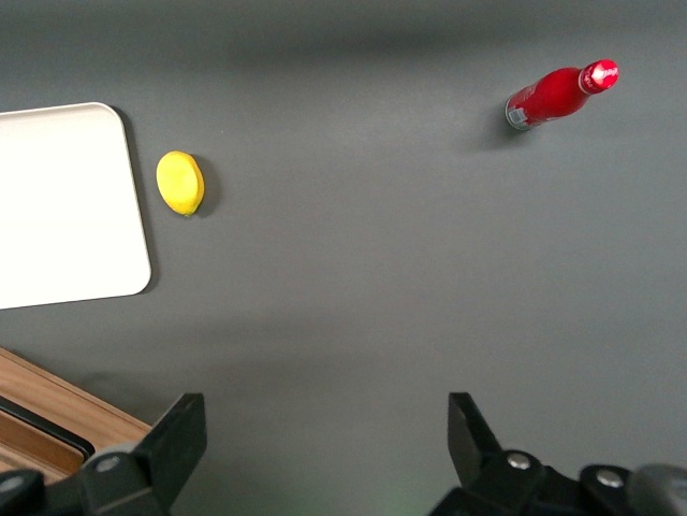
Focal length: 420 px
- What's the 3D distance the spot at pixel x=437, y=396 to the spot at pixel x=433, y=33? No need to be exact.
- 21 in
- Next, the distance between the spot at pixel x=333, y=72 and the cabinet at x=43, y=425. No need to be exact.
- 23 in
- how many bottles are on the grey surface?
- Just one
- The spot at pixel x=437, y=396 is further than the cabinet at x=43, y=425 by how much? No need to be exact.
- 5 in
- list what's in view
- A white tray, a yellow lemon-like object, a red bottle, a wooden piece with a black handle, and black gripper fingers.
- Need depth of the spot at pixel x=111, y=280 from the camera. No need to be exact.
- 24 in
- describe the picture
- A robot gripper's view of a grey surface with a white tray and a yellow lemon-like object on the left, a red bottle at the upper right, and a wooden piece with a black handle at the lower left.
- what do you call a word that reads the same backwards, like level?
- It's called a palindrome.
